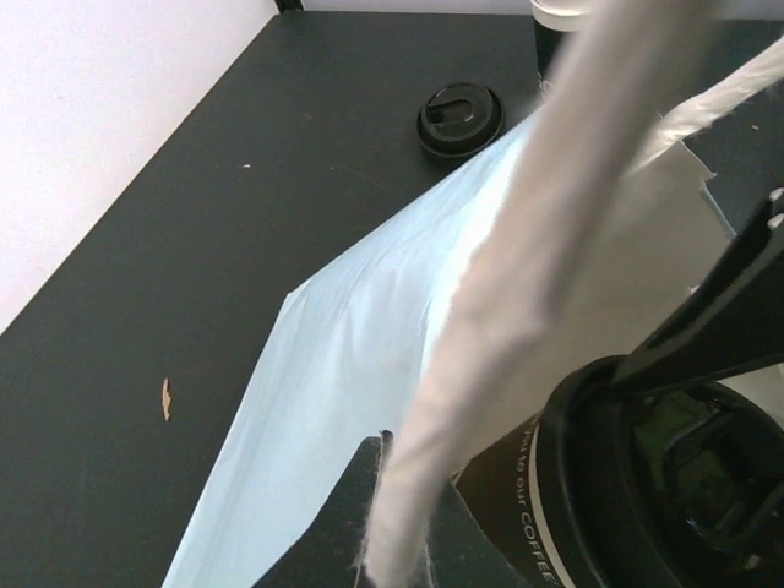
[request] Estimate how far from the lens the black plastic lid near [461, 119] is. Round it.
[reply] I'd estimate 46 centimeters.
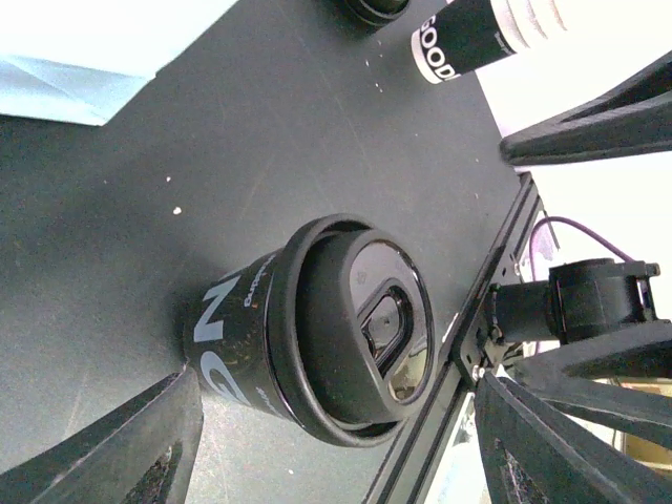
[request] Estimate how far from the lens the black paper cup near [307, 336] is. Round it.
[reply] I'd estimate 13 centimeters.
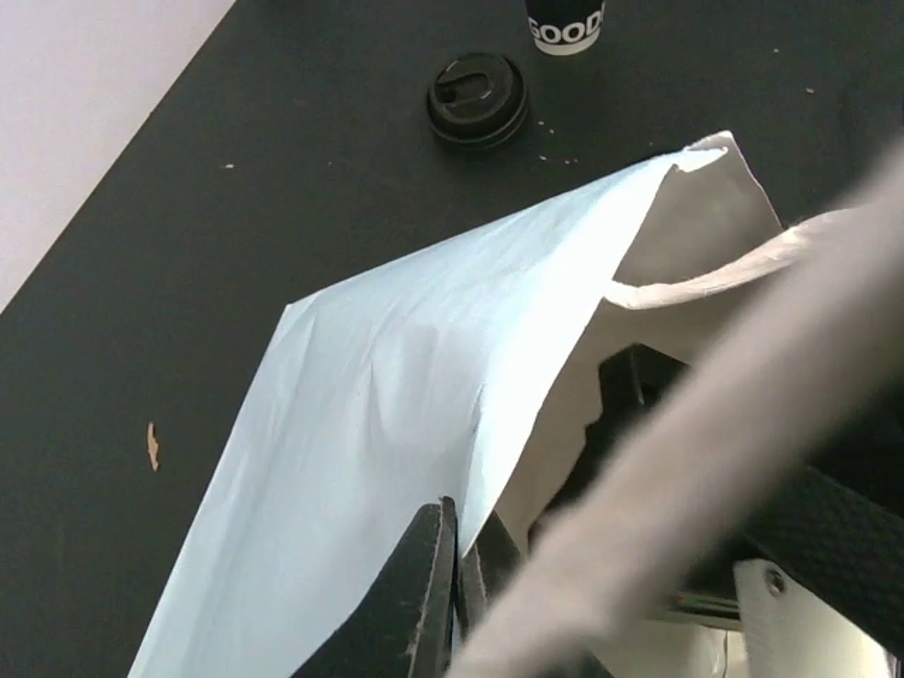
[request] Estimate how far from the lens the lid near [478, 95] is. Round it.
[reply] I'd estimate 45 centimeters.
